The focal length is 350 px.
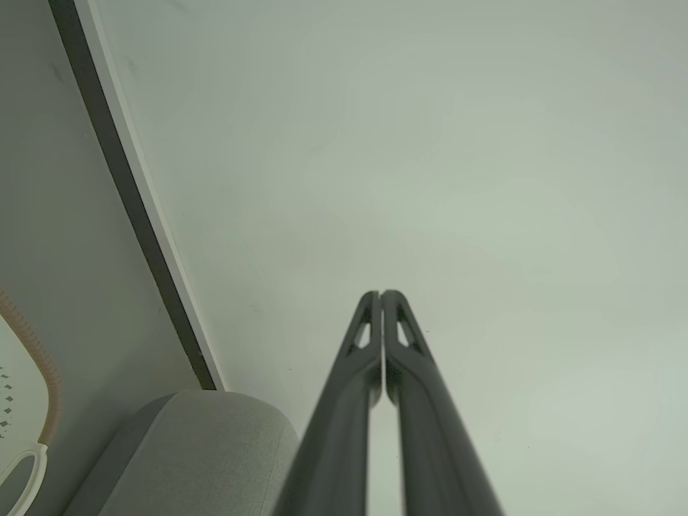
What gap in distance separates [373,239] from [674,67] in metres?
0.55

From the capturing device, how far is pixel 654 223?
1.966ft

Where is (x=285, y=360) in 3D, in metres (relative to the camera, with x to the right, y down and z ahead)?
(-0.145, 0.260, 0.889)

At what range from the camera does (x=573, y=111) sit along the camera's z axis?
530 mm

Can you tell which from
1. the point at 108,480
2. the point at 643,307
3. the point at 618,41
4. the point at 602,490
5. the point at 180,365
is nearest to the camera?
the point at 618,41

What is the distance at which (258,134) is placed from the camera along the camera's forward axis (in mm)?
609

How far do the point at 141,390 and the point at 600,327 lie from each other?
1013 millimetres

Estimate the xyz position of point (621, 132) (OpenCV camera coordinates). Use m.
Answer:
(0.457, -0.208, 0.536)

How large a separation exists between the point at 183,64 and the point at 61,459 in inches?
25.87

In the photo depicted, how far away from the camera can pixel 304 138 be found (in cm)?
60.3

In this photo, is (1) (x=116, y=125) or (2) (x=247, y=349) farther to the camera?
(2) (x=247, y=349)

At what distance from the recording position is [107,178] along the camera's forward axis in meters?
0.66

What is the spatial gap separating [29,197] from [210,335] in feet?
1.52

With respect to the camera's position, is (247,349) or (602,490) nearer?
(247,349)

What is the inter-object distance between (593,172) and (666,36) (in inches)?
8.30

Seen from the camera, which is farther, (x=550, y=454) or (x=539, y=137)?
(x=550, y=454)

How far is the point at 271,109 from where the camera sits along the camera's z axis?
58.6 cm

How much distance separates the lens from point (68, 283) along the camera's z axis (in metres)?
0.59

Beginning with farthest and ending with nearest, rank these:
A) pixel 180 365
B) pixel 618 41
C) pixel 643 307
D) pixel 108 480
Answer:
pixel 180 365 → pixel 643 307 → pixel 108 480 → pixel 618 41

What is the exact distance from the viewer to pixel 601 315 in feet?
2.34

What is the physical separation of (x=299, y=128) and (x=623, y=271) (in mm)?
686

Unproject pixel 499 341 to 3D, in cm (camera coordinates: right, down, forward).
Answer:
(36.5, 19.5, 78.2)

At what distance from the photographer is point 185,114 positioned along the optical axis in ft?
1.99
